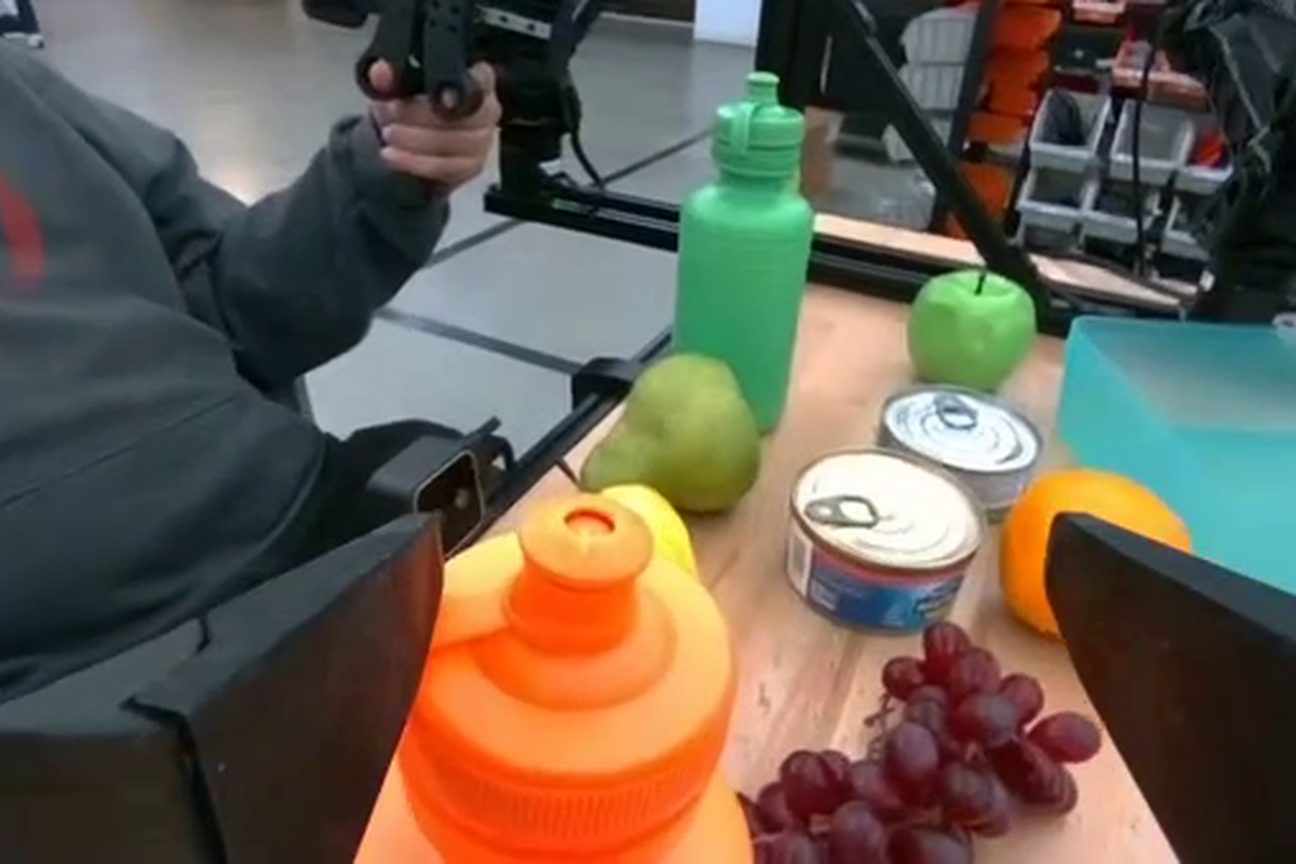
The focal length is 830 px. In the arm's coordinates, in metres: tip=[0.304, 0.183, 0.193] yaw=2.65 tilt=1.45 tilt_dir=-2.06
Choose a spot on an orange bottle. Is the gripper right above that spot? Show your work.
Orange bottle: pixel (568, 714)
Spot straight below the gripper: (728, 679)
Error right in the picture ≈ -0.023 m
Error up in the picture ≈ -0.009 m
Picture right, in the arm's axes = (cos(yaw), sin(yaw)) = (cos(2.65), sin(2.65)) = (-0.882, 0.472)
Picture up, in the arm's axes = (-sin(yaw), cos(yaw)) = (-0.472, -0.882)
Move = error right × picture right + error up × picture up = -0.023 × (-0.882, 0.472) + (-0.009) × (-0.472, -0.882) = (0.025, -0.003) m
Target = tip + move = (0.304, 0.183) + (0.025, -0.003) = (0.329, 0.180) m
Distance to move = √(0.025² + (-0.003)²) = 0.025 m
Lined up (within 0.02 m)? 0.025 ≥ 0.02, so no
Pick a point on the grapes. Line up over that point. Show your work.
Grapes: pixel (926, 763)
Spot straight below the gripper: (728, 679)
Error right in the picture ≈ 0.075 m
Error up in the picture ≈ 0.089 m, after correcting for the viewing angle (in raw pixels, the point is below the landing spot)
Picture right, in the arm's axes = (cos(yaw), sin(yaw)) = (cos(2.65), sin(2.65)) = (-0.882, 0.472)
Picture up, in the arm's axes = (-sin(yaw), cos(yaw)) = (-0.472, -0.882)
Move = error right × picture right + error up × picture up = 0.075 × (-0.882, 0.472) + 0.089 × (-0.472, -0.882) = (-0.108, -0.043) m
Target = tip + move = (0.304, 0.183) + (-0.108, -0.043) = (0.196, 0.140) m
Distance to move = √((-0.108)² + (-0.043)²) = 0.116 m
Lined up before the move (within 0.02 m)? 0.116 ≥ 0.02, so no
